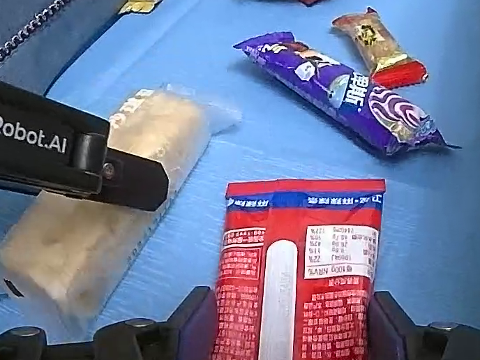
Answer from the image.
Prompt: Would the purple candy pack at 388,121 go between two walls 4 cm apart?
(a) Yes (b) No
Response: a

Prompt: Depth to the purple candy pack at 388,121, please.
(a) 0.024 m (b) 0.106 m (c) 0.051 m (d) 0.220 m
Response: d

